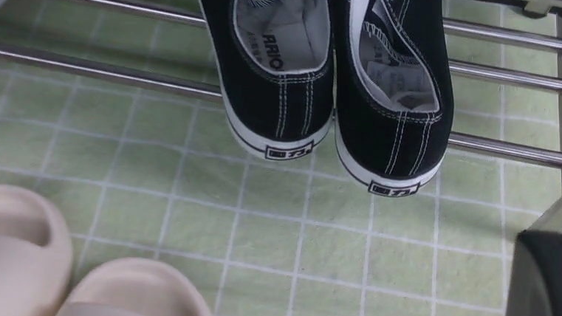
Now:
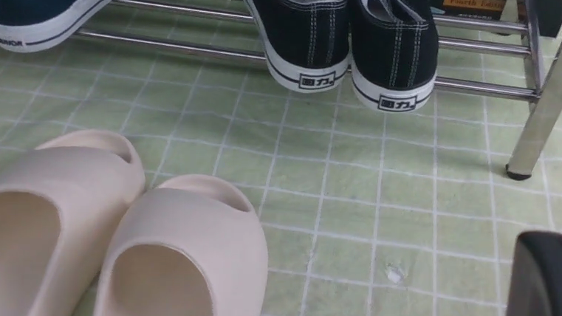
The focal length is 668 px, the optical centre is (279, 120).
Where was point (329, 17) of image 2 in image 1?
[305, 89]
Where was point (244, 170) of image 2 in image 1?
[197, 233]
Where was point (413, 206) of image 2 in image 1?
[406, 289]
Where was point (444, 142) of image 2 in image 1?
[448, 189]
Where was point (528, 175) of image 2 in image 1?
hidden
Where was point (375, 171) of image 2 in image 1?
[361, 235]
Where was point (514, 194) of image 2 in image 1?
hidden
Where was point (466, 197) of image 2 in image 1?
[471, 275]
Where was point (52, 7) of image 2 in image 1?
out of view
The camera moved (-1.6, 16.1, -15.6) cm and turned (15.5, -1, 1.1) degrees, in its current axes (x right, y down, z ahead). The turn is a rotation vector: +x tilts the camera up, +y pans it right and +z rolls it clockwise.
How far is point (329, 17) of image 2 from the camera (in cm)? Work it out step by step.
Match in image 1: (305, 89)
Lens distortion: small
Corrected for the turn = (305, 89) rotated by (-15.5, 1, -1.1) degrees = (319, 272)
Shift in y = 272 - 17 = 255 px
Pixels from centre = 272 - 120 = 152 px
Depth = (focal length · move down - pixels from centre · move ahead) / shift = (668 · 16.1 - 152 · (-15.6)) / 255 = (10754.8 - (-2371.2)) / 255 = 13126 / 255 = 51.5 cm
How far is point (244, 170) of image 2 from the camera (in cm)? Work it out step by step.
Match in image 1: (197, 233)
Lens distortion: small
Corrected for the turn = (197, 233) rotated by (-15.5, 1, -1.1) degrees = (206, 434)
Shift in y = 434 - 170 = 264 px
Pixels from centre = 434 - 120 = 314 px
Depth = (focal length · move down - pixels from centre · move ahead) / shift = (668 · 16.1 - 314 · (-15.6)) / 264 = (10754.8 - (-4898.4)) / 264 = 15653.2 / 264 = 59.3 cm
